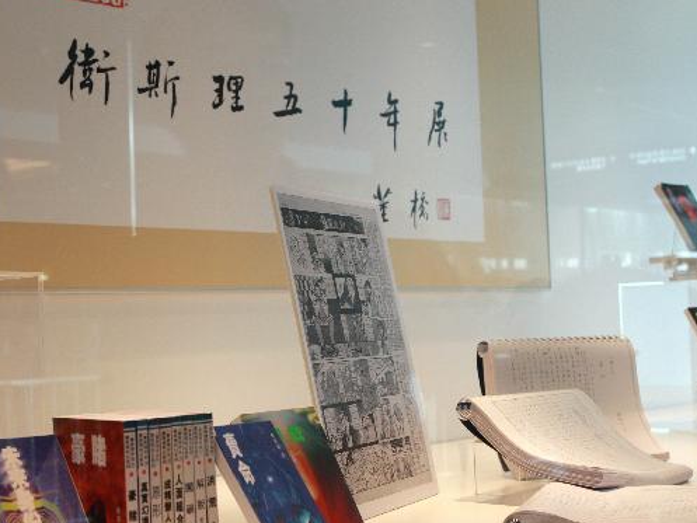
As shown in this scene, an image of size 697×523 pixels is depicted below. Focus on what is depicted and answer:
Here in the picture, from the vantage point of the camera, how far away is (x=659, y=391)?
3.24m

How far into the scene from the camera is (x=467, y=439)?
2986 millimetres

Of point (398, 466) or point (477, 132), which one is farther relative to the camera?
point (477, 132)

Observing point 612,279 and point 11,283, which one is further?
point 612,279

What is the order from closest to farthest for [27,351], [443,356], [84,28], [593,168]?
[27,351] → [84,28] → [443,356] → [593,168]

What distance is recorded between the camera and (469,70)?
3334mm

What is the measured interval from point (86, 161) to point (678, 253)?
218cm

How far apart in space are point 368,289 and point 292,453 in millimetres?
501

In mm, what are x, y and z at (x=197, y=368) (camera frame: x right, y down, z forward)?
(-335, 236, 2566)

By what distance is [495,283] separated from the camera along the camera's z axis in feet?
11.0

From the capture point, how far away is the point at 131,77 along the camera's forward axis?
2459mm

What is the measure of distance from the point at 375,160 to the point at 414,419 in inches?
42.3

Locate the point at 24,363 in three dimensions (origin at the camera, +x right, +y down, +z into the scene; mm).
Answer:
(-509, 161, 1828)

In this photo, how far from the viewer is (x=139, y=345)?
8.01ft

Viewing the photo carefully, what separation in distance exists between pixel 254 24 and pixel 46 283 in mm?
842

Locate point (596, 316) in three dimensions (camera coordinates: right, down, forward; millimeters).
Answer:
(803, 177, 3723)

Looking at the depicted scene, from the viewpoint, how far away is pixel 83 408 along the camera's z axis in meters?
2.32

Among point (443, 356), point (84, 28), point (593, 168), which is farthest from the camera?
point (593, 168)

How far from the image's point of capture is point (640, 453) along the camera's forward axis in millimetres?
2246

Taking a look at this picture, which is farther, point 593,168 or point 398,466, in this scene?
point 593,168

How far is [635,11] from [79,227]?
2299 millimetres

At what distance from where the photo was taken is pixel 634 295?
12.2 ft

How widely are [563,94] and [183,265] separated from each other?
1.62 meters
